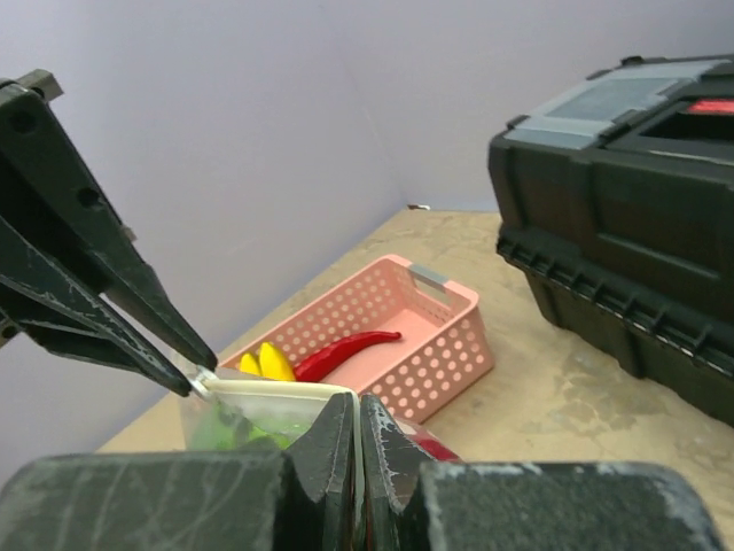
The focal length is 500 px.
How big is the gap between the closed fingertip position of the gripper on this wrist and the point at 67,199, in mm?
133

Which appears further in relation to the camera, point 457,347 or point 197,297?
point 197,297

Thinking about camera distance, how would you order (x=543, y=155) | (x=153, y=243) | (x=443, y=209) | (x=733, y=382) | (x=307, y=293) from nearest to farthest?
(x=733, y=382) → (x=543, y=155) → (x=153, y=243) → (x=307, y=293) → (x=443, y=209)

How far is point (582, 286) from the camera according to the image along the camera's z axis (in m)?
0.385

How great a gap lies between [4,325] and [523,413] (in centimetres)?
39.5

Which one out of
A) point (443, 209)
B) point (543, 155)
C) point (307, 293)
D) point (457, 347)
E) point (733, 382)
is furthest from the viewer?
point (443, 209)

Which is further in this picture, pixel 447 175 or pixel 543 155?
pixel 447 175

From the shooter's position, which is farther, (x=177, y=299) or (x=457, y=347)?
(x=177, y=299)

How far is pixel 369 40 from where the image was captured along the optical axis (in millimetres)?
826

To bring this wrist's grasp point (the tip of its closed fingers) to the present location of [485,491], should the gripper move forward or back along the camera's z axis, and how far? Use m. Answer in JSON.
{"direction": "back", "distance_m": 0.113}

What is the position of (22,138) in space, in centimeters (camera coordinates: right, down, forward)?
(-12.1, -4.8, 17.3)

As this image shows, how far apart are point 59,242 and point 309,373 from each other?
0.448 metres

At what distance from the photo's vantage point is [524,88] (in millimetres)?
661

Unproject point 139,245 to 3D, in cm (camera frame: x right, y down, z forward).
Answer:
(-34.9, -4.6, 75.9)

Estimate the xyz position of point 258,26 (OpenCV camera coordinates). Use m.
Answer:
(-0.177, -0.405, 0.812)

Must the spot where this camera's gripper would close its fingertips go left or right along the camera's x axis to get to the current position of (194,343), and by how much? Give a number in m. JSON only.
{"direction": "left", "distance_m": 0.067}

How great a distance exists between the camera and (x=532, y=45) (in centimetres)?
61.6

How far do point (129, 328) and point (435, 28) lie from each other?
26.36 inches

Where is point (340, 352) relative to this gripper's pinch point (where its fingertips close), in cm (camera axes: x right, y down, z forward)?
(-3.1, 6.0, 48.2)

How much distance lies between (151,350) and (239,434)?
0.049 meters

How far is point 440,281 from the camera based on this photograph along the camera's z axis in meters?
0.534

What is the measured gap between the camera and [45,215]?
18.3 centimetres

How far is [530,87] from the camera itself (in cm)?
65.5

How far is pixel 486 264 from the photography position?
0.687m

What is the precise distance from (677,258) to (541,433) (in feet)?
0.642

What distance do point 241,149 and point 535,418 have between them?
0.623m

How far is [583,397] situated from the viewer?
1.423ft
